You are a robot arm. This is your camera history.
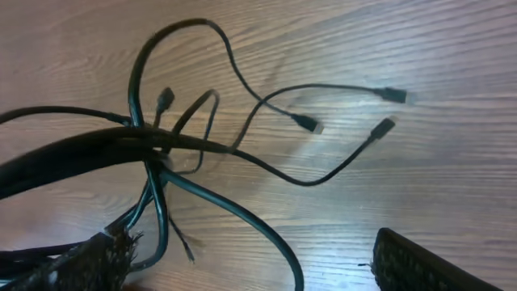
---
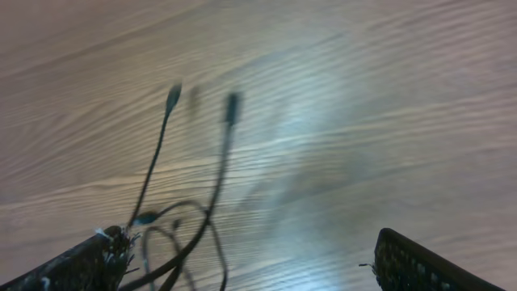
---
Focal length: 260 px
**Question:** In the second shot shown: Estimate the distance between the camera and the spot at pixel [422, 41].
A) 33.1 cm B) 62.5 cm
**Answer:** A

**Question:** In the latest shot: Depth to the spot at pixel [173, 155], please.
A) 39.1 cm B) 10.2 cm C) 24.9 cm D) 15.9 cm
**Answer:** A

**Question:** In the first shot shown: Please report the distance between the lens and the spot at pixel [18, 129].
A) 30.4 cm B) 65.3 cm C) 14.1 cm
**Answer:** B

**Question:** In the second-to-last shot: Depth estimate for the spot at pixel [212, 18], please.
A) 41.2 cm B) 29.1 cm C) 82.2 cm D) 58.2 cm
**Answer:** A

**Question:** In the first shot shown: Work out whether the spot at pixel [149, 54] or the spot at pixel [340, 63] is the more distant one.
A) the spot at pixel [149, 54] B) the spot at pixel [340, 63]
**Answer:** A

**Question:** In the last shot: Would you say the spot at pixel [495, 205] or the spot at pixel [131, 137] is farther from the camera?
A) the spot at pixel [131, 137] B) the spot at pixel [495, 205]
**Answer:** A

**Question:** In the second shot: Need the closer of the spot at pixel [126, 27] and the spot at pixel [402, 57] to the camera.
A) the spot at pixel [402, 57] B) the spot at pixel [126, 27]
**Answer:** A

